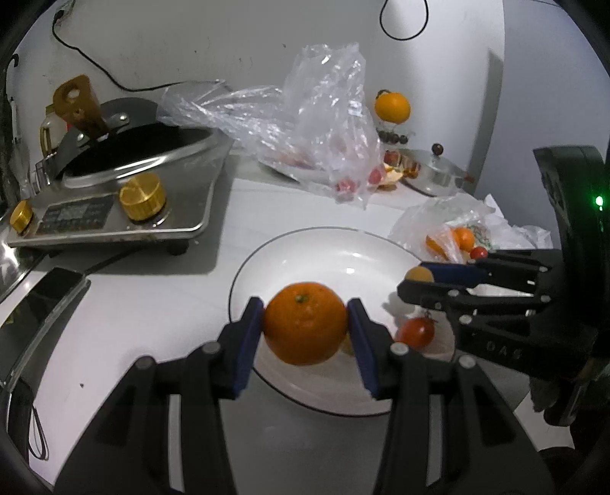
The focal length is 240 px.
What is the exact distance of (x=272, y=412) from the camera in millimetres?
118

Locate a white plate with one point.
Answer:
(305, 248)

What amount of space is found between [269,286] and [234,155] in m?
0.421

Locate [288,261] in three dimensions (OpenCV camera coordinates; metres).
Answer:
(-0.014, 0.014, 0.209)

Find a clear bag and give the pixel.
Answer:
(324, 126)

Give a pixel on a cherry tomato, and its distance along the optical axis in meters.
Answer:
(414, 330), 0.142 meters

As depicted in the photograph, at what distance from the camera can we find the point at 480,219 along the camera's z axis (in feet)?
0.870

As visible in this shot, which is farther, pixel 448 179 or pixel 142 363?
pixel 448 179

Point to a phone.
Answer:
(42,301)

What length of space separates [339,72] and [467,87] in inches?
28.76

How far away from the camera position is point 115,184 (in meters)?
0.182

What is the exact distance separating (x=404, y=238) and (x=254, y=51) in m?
0.561

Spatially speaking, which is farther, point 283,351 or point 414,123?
point 414,123

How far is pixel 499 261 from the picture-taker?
129 millimetres

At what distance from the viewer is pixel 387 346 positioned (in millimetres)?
80

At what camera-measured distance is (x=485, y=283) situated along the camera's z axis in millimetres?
136

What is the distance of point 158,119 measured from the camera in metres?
0.286

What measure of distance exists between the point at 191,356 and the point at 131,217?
0.455ft

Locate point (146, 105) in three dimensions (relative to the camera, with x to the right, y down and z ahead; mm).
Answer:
(-272, -243, 279)

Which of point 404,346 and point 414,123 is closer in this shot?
point 404,346

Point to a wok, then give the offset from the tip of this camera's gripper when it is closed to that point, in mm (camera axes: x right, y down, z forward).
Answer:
(137, 147), offset (-219, -165, 99)

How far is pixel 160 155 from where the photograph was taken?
22.1cm
